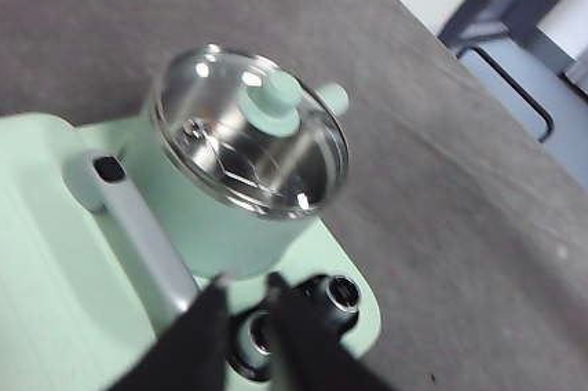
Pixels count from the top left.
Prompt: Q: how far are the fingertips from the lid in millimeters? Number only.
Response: 321

